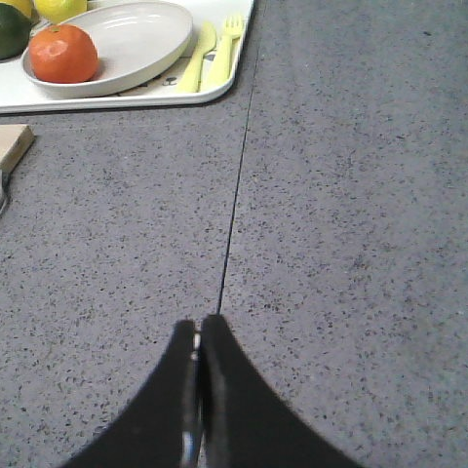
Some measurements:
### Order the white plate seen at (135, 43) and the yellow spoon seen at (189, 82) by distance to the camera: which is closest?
yellow spoon

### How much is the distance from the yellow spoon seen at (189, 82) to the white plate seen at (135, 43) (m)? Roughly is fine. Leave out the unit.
0.15

